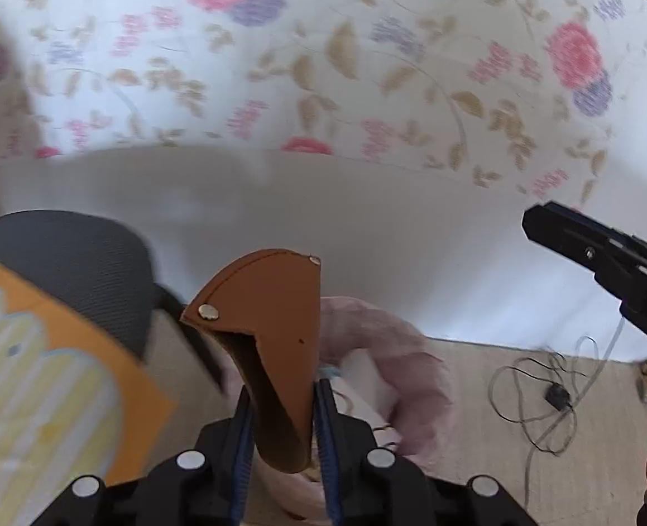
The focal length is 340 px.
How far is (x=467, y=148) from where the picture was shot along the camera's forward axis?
0.471 metres

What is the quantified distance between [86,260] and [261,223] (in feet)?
1.281

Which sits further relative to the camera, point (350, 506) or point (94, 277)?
point (94, 277)

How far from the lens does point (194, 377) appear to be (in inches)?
25.43

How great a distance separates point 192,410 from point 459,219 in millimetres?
613

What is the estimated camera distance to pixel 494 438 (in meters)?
0.626

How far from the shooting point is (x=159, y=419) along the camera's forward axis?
0.628 ft

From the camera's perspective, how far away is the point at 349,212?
0.571 m

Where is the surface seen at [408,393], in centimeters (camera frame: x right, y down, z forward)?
(12.8, 18.5, 46.6)

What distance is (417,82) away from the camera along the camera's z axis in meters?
0.412

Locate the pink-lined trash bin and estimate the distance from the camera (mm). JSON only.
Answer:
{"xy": [402, 383], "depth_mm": 478}

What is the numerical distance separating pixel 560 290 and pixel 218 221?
741 millimetres

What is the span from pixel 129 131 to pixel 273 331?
527 mm

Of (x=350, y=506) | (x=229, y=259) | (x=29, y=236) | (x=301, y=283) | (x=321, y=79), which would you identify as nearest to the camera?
(x=350, y=506)

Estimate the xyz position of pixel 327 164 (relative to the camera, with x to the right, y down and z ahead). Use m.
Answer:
(0.008, -0.151, 0.514)

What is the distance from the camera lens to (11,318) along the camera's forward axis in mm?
176

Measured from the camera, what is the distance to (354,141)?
485mm

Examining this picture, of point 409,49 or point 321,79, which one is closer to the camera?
point 409,49
